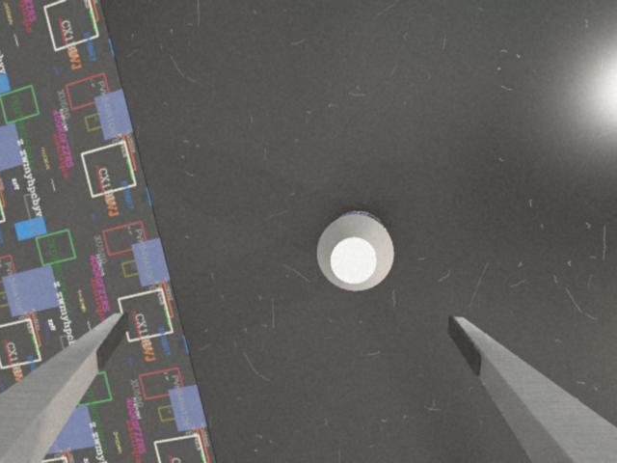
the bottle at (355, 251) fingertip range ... 0.192m
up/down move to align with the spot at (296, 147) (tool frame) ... 0.017m up
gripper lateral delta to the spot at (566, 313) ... 0.258m to the right
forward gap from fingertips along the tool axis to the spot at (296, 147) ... 0.370m
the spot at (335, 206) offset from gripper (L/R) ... 0.047m to the right
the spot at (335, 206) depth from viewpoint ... 0.521m
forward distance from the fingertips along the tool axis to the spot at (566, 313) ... 0.304m
